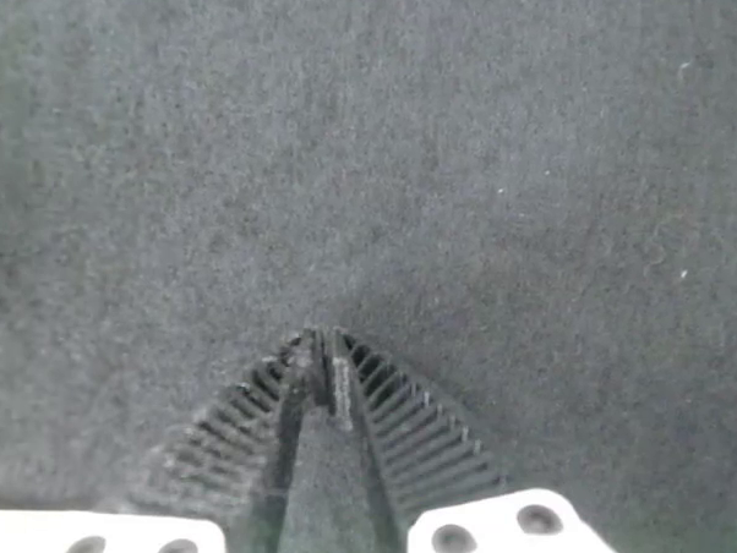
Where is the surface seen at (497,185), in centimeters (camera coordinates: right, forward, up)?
(3.0, 12.9, 2.1)

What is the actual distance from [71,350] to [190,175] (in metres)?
0.049

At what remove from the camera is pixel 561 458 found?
137mm

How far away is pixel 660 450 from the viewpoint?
0.138 meters

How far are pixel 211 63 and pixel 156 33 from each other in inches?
0.53

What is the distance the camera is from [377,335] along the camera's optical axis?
13.2 cm

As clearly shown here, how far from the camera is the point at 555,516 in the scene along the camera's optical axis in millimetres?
78

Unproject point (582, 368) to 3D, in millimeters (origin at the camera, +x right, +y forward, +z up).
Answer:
(52, 135, -22)

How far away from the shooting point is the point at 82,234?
12.7 centimetres

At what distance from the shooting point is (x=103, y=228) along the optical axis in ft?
0.418

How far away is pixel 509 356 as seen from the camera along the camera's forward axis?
134 mm

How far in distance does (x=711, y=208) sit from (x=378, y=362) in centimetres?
8.7

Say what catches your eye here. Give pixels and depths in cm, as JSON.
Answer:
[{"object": "worktop", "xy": [500, 157], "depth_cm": 12.8}]

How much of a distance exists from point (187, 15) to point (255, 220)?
0.155 ft

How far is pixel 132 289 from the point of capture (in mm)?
129
